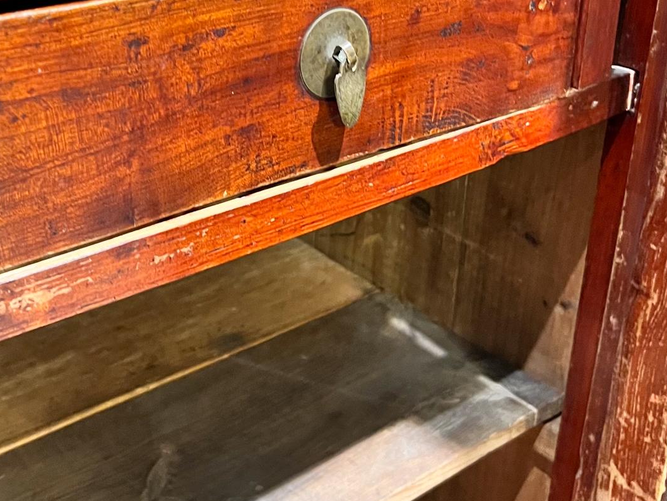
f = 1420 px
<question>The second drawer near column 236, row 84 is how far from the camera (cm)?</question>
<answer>81.1 cm</answer>
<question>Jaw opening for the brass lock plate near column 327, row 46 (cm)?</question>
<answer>5.4 cm</answer>
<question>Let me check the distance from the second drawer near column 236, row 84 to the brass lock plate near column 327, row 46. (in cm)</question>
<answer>6.4 cm</answer>
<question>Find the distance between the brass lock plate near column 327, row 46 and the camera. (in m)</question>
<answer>0.838 m</answer>
